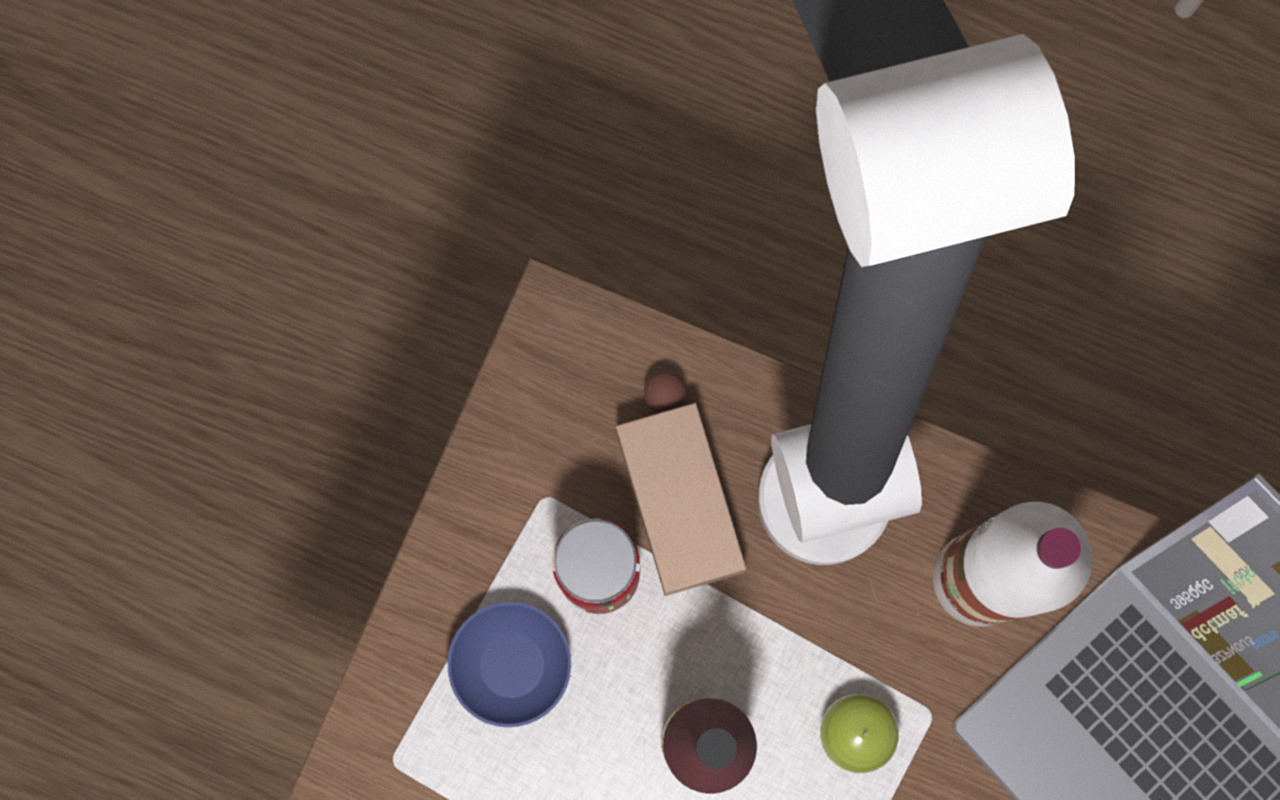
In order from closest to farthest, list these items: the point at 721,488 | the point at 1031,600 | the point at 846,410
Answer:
1. the point at 846,410
2. the point at 1031,600
3. the point at 721,488

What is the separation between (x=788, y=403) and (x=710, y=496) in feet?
0.434

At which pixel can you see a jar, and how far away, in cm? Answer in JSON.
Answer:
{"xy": [596, 566], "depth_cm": 145.5}

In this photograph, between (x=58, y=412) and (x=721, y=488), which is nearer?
(x=721, y=488)

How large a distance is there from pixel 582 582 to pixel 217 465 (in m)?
1.095

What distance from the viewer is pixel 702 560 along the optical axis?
5.060ft

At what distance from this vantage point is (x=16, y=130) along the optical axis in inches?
97.98

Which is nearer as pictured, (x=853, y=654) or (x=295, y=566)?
(x=853, y=654)

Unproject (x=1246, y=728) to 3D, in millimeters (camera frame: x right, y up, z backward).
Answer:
(551, -299, -1553)

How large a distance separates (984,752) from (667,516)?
358 millimetres

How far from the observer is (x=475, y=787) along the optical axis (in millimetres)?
1555

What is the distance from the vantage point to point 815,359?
7.962ft

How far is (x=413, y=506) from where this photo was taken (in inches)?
94.08

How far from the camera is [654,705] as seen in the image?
5.143 feet

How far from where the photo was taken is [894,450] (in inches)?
49.57

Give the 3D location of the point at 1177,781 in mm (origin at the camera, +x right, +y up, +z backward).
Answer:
(486, -345, -1544)

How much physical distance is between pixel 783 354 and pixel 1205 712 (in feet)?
3.250

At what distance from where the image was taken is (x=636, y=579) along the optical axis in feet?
4.830
